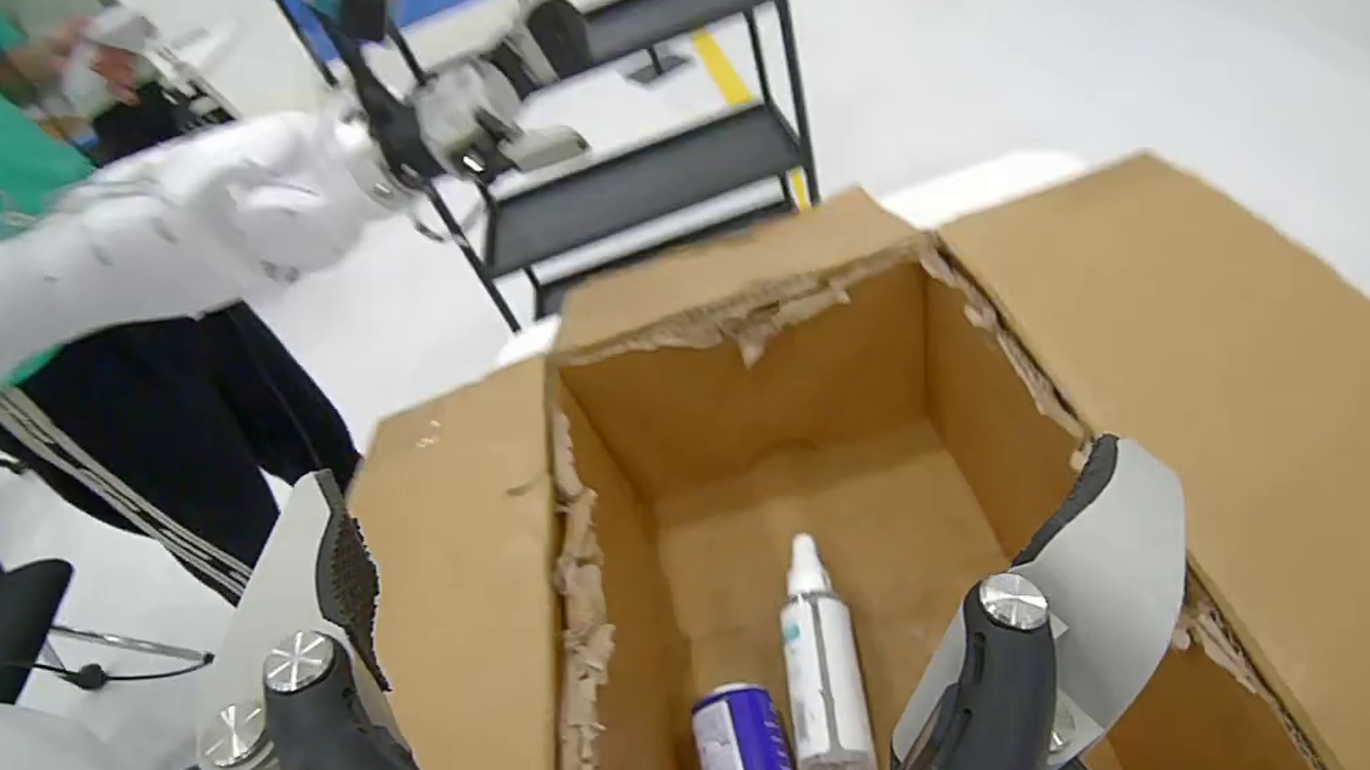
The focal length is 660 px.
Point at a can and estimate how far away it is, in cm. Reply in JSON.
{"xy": [736, 754], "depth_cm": 32.0}
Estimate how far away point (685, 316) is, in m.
0.375
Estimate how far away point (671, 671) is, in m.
0.386
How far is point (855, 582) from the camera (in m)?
0.405
